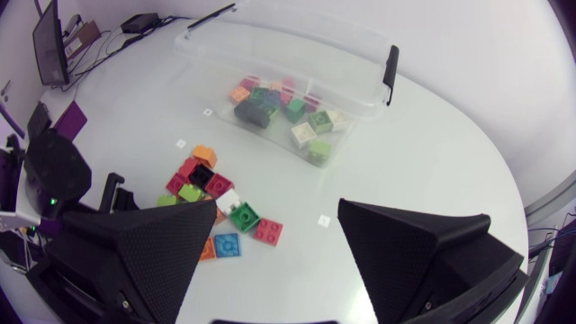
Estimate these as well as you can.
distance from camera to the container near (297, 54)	345 millimeters
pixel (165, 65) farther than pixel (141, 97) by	67 millimeters
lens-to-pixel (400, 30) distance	389 millimeters
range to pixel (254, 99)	265 millimeters
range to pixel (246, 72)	201 millimeters
